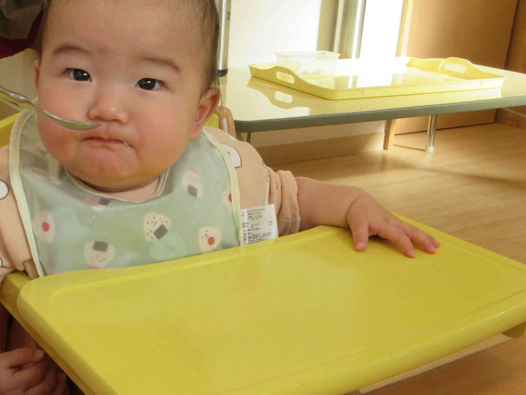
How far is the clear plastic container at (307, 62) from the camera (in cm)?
254.1
